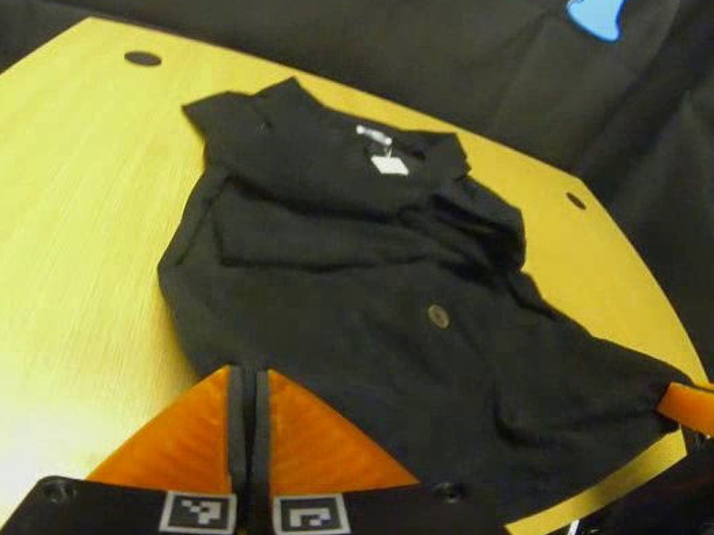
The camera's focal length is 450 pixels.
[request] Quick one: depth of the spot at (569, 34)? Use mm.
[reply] Around 678 mm
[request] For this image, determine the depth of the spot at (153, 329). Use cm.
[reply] Around 23.2 cm
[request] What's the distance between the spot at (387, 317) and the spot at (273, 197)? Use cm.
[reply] Around 14.4 cm
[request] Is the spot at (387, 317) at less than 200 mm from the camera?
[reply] No
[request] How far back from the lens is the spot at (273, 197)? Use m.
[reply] Around 0.346 m
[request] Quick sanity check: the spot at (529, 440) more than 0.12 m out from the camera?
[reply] Yes
